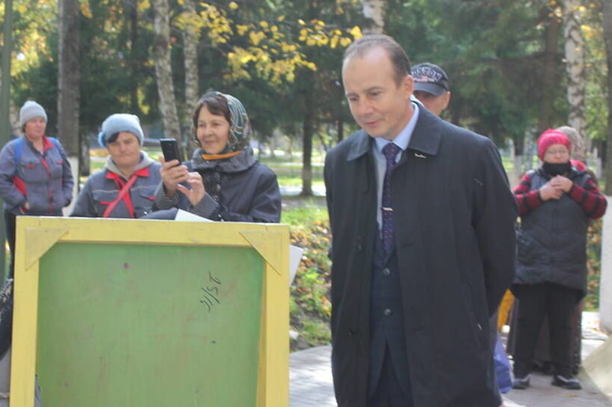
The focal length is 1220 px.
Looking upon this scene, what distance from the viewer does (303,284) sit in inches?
498

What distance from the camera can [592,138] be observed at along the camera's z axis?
130ft

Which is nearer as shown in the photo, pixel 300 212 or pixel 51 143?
pixel 51 143

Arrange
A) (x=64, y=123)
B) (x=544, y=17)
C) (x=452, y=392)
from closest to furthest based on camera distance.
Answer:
(x=452, y=392) < (x=64, y=123) < (x=544, y=17)

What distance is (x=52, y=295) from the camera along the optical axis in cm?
304

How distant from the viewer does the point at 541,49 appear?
33.7 meters

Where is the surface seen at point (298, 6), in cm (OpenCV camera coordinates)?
(-21, -522, 3273)

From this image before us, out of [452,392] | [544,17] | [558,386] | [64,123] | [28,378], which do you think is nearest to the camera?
[28,378]

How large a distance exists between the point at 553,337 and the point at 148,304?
703 cm

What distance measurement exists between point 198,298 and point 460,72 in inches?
1150

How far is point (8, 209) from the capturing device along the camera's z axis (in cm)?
1085

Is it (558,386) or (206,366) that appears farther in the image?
(558,386)

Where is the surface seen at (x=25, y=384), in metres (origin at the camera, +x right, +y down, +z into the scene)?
(-0.68, 0.44, 2.92)

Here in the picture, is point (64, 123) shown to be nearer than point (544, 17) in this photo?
Yes

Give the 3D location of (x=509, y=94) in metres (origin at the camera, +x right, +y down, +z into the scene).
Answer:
(5.13, -2.75, 31.37)

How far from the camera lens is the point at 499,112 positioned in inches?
1369

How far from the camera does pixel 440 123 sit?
4049 mm

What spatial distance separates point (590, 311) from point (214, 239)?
1296cm

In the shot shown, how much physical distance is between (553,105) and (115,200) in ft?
85.6

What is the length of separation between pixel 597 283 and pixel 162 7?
34.7ft

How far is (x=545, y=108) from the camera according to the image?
100 feet

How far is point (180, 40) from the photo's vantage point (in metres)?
33.8

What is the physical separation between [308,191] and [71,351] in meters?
32.1
